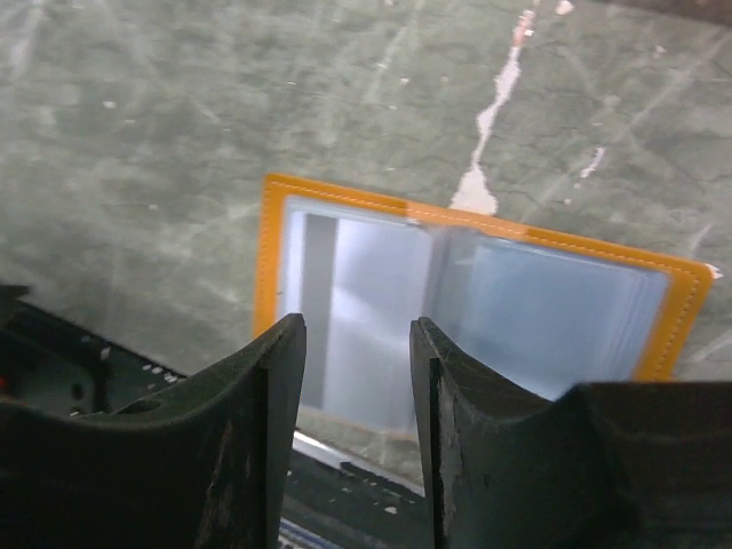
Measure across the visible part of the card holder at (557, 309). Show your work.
Real size ≈ 16.3 cm
Edges: (256, 286), (672, 370)
Size in the image = √((672 - 256)² + (370 - 286)²) = 424 px
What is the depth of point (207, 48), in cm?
16.7
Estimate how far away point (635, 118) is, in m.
0.138
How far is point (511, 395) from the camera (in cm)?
8.0
